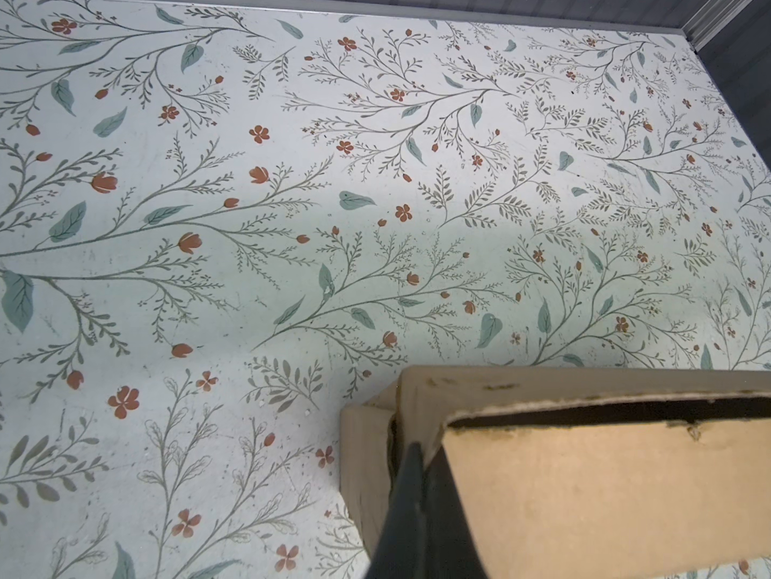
Q1. For the box at 660,481, what's the left/right correction for the gripper, in centimetres? No need to be exact.
A1. Right: 9 centimetres

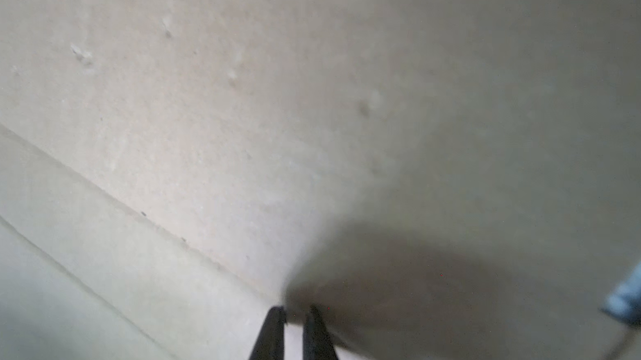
Q2. For the cardboard at 255,95, what's the left/right correction for the gripper, in centimetres? No need to be exact.
A2. Left: 1 centimetre

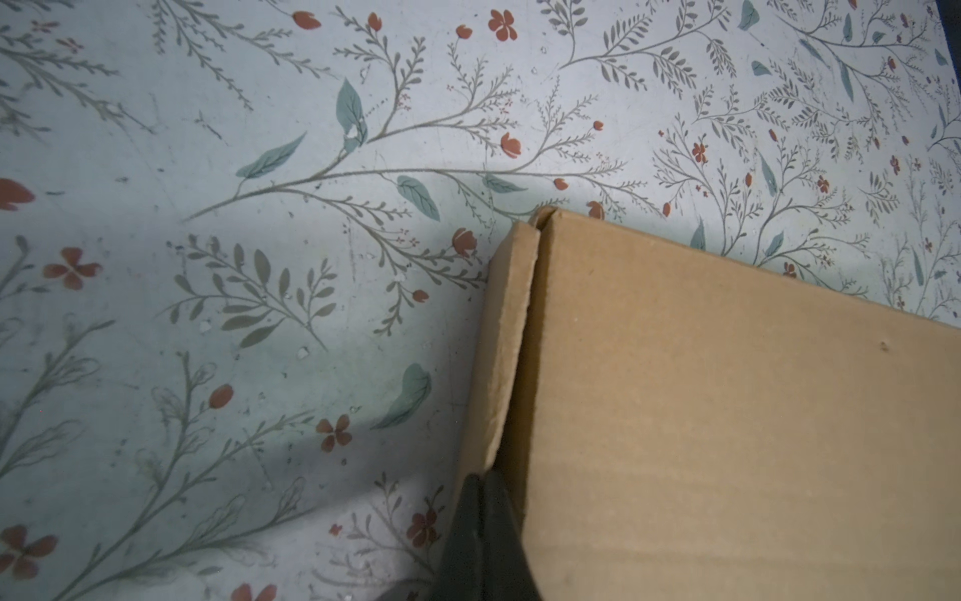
Q3. For the lid at 729,416, what's the left/right correction for the gripper, in centimetres? No need to be exact.
A3. Right: 10 centimetres

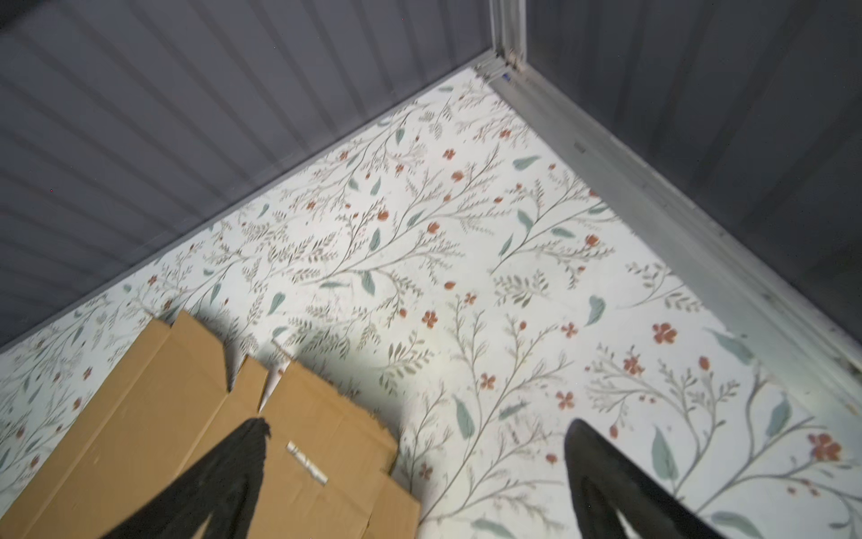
Q4. For the box at 163,420, what's the left/right correction for the gripper, in centimetres? No need to be exact.
A4. Left: 30 centimetres

